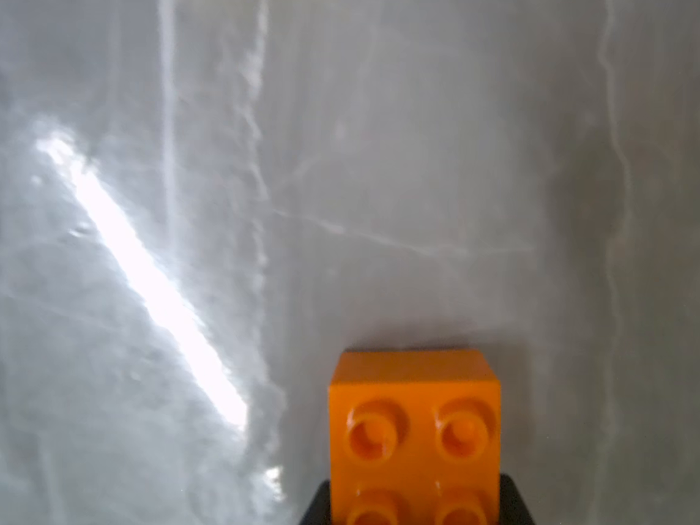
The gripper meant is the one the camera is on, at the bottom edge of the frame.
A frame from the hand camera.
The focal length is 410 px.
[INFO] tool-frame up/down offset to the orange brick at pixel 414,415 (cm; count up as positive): 3
